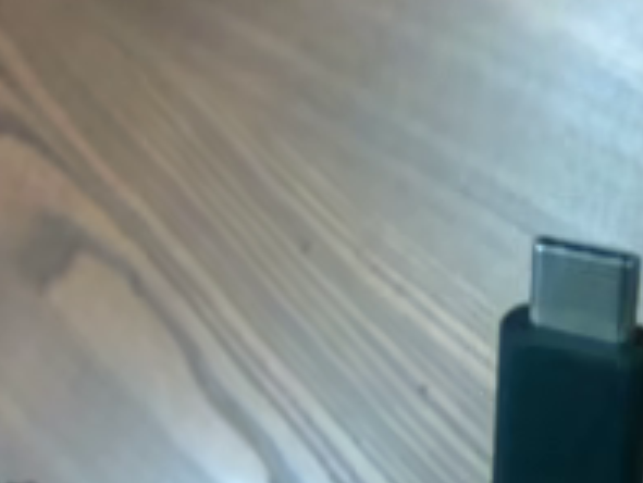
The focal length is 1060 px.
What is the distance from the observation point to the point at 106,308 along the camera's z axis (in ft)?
2.020

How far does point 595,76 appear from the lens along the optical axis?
48.1 centimetres

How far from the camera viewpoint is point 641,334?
8.2 cm

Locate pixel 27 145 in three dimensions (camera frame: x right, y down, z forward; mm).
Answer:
(-171, -58, 694)

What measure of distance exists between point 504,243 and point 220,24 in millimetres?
238

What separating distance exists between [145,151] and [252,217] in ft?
0.312

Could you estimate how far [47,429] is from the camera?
615 mm

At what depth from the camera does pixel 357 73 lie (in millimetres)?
563

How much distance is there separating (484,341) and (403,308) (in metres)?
0.047

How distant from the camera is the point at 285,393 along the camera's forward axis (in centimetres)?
53.0

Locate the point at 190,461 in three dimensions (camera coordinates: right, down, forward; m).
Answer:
(-0.061, 0.110, 0.552)

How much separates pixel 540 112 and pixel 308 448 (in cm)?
19.3

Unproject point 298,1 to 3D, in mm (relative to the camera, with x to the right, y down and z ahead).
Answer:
(-9, -132, 603)

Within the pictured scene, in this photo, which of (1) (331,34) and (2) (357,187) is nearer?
(2) (357,187)

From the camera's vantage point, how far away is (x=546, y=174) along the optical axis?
0.482 meters

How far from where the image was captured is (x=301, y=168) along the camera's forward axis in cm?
56.6

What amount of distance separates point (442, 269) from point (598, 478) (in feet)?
1.374

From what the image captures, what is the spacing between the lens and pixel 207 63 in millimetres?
628

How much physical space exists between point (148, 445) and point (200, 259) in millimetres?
99
